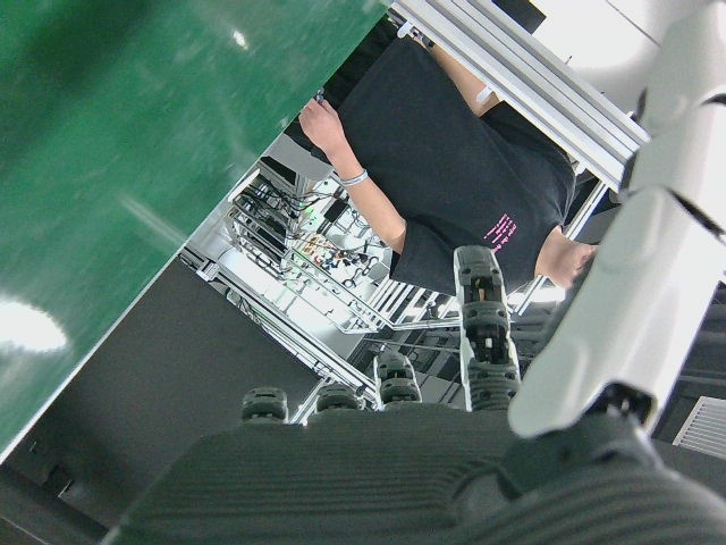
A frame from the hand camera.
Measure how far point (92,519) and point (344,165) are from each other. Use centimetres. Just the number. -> 85.2
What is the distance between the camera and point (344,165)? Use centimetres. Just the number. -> 118.8
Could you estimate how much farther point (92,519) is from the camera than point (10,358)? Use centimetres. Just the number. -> 34.8
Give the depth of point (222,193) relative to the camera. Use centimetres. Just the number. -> 26.7
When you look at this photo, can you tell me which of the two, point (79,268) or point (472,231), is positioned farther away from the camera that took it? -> point (472,231)
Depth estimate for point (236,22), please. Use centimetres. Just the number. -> 16.4
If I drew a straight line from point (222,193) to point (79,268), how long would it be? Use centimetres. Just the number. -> 9.2
